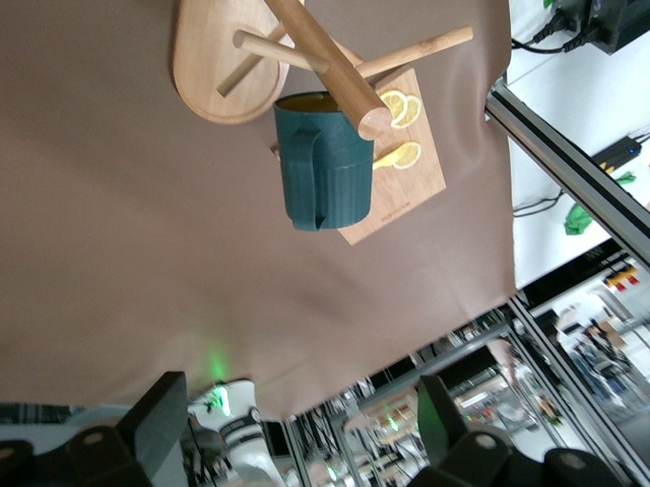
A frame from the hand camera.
the post at 323,65 camera distance: 26.6cm
the spot at 72,151 camera distance: 48.4cm
the spot at 233,186 camera distance: 62.7cm
the cup at 323,167 camera distance: 29.1cm
the spot at 261,148 camera distance: 59.2cm
the spot at 496,328 camera distance: 217.7cm
the cup at 323,167 to the post at 323,65 dist: 7.0cm
greater camera distance (the spot at 510,291, the spot at 155,277): the spot at 510,291
